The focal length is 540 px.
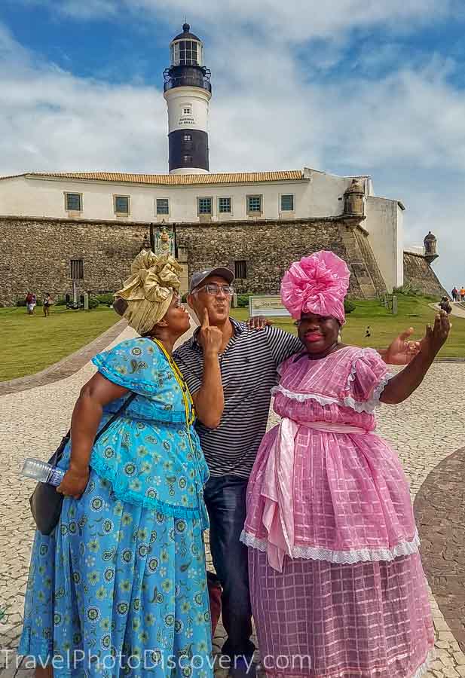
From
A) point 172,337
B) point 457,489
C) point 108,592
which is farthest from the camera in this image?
point 457,489

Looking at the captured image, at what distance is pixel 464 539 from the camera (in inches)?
157

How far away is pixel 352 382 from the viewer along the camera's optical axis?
7.87 ft

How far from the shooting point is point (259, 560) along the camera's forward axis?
2330mm

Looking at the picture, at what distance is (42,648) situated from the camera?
219 cm

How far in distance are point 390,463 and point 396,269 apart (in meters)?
36.9

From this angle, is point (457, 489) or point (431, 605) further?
point (457, 489)

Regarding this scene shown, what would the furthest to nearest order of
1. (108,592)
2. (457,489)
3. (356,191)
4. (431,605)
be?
1. (356,191)
2. (457,489)
3. (431,605)
4. (108,592)

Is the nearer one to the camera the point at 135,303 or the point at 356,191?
the point at 135,303

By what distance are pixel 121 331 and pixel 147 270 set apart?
16077 mm

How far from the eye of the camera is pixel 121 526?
2.09 m

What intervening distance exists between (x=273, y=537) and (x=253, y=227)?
35006mm

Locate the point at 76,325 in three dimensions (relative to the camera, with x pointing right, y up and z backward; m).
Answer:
(-6.10, 0.52, -20.97)

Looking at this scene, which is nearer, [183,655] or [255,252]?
[183,655]

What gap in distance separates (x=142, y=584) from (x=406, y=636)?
116 centimetres

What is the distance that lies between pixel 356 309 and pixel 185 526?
81.8ft

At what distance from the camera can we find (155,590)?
2.08 meters

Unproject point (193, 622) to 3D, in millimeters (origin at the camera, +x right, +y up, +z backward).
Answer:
(-160, -1158, -2189)

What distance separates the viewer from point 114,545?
2061 mm

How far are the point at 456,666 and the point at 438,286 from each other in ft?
145

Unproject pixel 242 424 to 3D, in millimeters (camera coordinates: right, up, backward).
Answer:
(47, -407, -2555)

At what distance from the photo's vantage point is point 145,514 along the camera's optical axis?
2100mm

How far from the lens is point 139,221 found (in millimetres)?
36250
